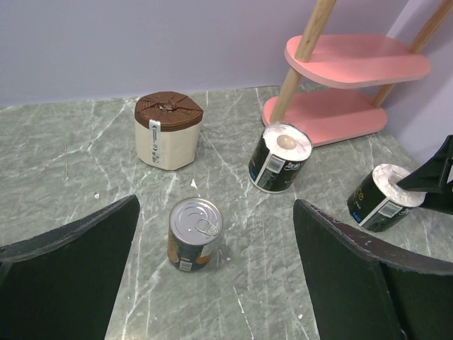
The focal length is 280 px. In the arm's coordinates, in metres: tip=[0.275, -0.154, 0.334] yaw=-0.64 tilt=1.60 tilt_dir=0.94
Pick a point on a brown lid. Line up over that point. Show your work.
Brown lid: pixel (177, 112)
Going straight down, the gripper lands at: (175, 331)
Error right in the image: about -0.046 m
Error up in the image: about 0.321 m
Image right, in the arm's axes = (cos(yaw), sin(yaw)) = (cos(-0.64), sin(-0.64)) = (0.802, -0.597)
Image up, in the arm's axes = (-sin(yaw), cos(yaw)) = (0.597, 0.802)
Move = error right * image right + error up * image up = -0.046 * (0.802, -0.597) + 0.321 * (0.597, 0.802) = (0.155, 0.285) m
New position = tip + move = (0.275, -0.154) + (0.155, 0.285) = (0.430, 0.131) m
Distance to move = sqrt(0.155^2 + 0.285^2) = 0.324 m
Already lined up (within 0.02 m)? 0.324 >= 0.02, so no
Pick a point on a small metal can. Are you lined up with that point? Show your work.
Small metal can: pixel (195, 219)
Going straight down, the gripper lands at: (175, 331)
Error right in the image: about 0.006 m
Error up in the image: about 0.116 m
Image right, in the arm's axes = (cos(yaw), sin(yaw)) = (cos(-0.64), sin(-0.64)) = (0.802, -0.597)
Image up, in the arm's axes = (-sin(yaw), cos(yaw)) = (0.597, 0.802)
Move = error right * image right + error up * image up = 0.006 * (0.802, -0.597) + 0.116 * (0.597, 0.802) = (0.074, 0.089) m
New position = tip + move = (0.275, -0.154) + (0.074, 0.089) = (0.349, -0.065) m
Distance to move = sqrt(0.074^2 + 0.089^2) = 0.116 m
Lined up (within 0.02 m)? 0.116 >= 0.02, so no
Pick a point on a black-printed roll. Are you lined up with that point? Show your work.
Black-printed roll: pixel (284, 149)
Going straight down, the gripper lands at: (175, 331)
Error right in the image: about 0.154 m
Error up in the image: about 0.280 m
Image right, in the arm's axes = (cos(yaw), sin(yaw)) = (cos(-0.64), sin(-0.64)) = (0.802, -0.597)
Image up, in the arm's axes = (-sin(yaw), cos(yaw)) = (0.597, 0.802)
Move = error right * image right + error up * image up = 0.154 * (0.802, -0.597) + 0.280 * (0.597, 0.802) = (0.291, 0.133) m
New position = tip + move = (0.275, -0.154) + (0.291, 0.133) = (0.566, -0.021) m
Distance to move = sqrt(0.291^2 + 0.133^2) = 0.320 m
Lined up (within 0.02 m)? 0.320 >= 0.02, so no
